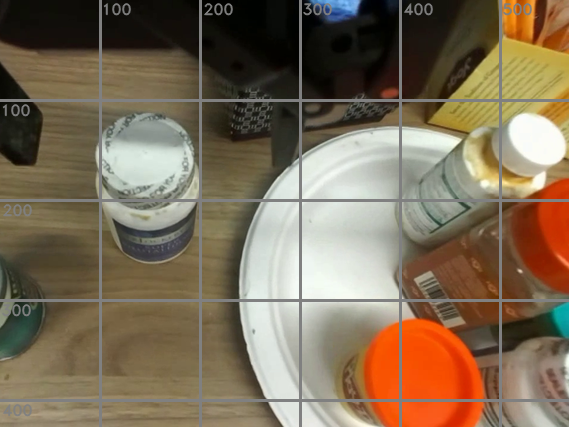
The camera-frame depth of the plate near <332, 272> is 26 centimetres.
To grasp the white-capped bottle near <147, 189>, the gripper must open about 4 centimetres.
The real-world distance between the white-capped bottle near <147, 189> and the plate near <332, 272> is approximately 14 centimetres.
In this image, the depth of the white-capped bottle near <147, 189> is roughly 17 centimetres.
